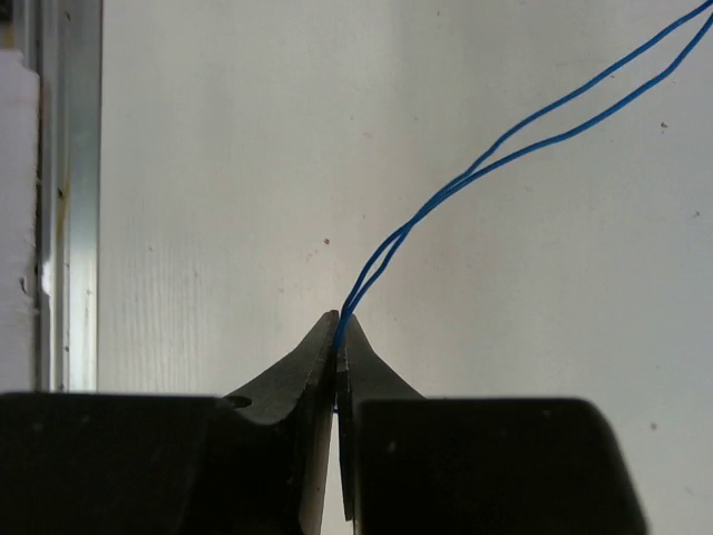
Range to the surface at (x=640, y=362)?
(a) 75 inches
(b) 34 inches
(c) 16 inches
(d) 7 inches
c

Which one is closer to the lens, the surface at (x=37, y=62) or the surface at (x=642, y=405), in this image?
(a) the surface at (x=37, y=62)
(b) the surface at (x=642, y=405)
a

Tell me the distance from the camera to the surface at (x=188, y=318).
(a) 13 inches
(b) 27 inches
a

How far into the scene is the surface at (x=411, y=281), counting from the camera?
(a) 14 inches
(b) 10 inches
a

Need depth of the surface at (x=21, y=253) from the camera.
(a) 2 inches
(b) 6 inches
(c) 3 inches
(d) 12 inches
d

